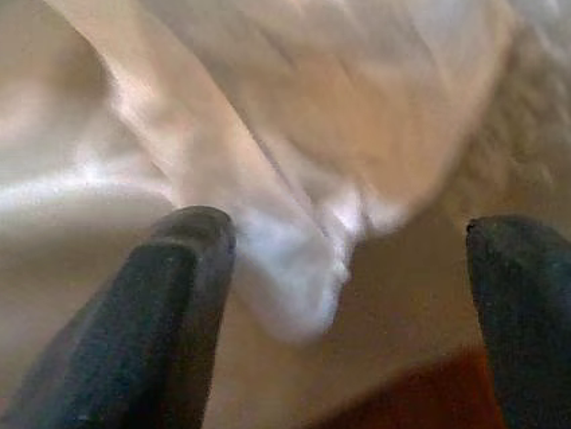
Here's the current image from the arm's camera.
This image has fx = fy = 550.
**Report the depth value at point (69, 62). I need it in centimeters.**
10.6cm from the camera.

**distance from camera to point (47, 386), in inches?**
Its depth is about 2.3in.

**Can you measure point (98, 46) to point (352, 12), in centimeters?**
About 5.5cm apart.

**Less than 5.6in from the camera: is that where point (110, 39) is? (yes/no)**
yes

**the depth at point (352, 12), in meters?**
That's 0.119m.

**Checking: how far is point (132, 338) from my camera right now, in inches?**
Depth: 2.4in.

